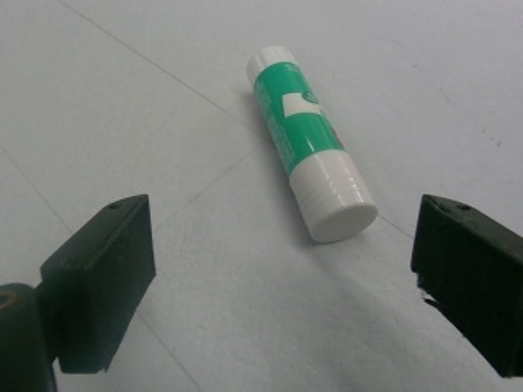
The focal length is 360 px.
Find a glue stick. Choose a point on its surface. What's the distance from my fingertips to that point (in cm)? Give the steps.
Where the fingertips would meet: pixel (279, 216), depth ~ 11.2 cm
Glue stick: pixel (327, 183), depth ~ 12.5 cm
Forward = object depth - fingertip depth = 12.5 - 11.2 = 1.3 cm
Right of the fingertips ~ 1.8 cm
Down from the fingertips ~ -1.1 cm
Straight-line distance = sqrt(forward**2 + right**2 + down**2) = sqrt(1.3**2 + 1.8**2 + (-1.1)**2) = 2.5 cm
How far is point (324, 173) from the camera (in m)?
0.13
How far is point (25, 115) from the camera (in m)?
0.19
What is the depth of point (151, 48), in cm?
21.6
